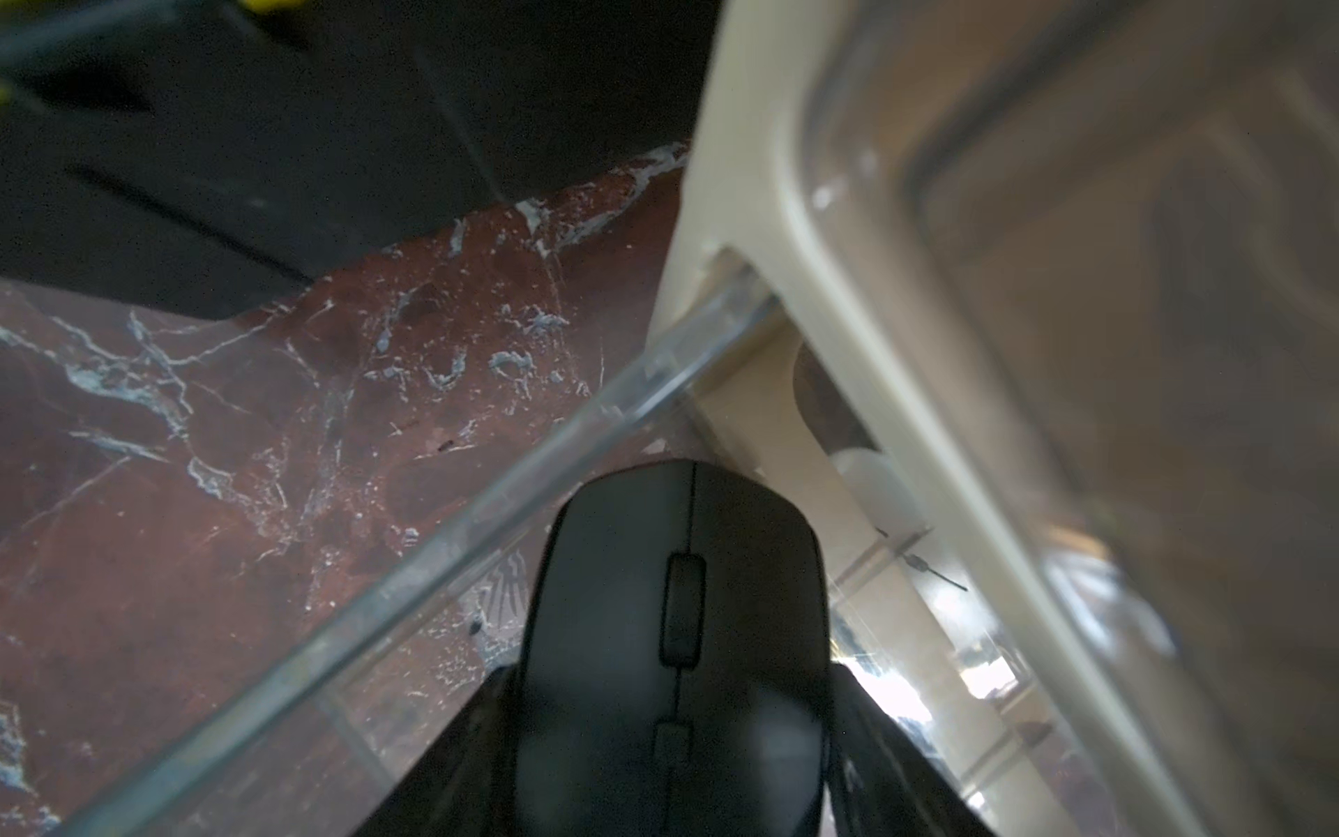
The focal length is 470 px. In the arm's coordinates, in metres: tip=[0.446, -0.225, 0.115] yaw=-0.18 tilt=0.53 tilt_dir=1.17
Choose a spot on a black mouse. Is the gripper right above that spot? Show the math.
Black mouse: pixel (674, 579)
Where the gripper would land: (669, 682)
Offset right in the picture ~ 0.000 m
Offset up in the picture ~ 0.022 m
Picture right, in the arm's axes = (cos(yaw), sin(yaw)) = (cos(-0.18), sin(-0.18)) = (0.984, -0.179)
Picture up, in the arm's axes = (-sin(yaw), cos(yaw)) = (0.179, 0.984)
Move = offset right * picture right + offset up * picture up = 0.000 * (0.984, -0.179) + 0.022 * (0.179, 0.984) = (0.004, 0.022) m
Goal = tip + move = (0.446, -0.225) + (0.004, 0.022) = (0.450, -0.203) m
Distance to move = sqrt(0.004**2 + 0.022**2) = 0.022 m
Lined up (within 0.02 m)? 0.022 >= 0.02, so no
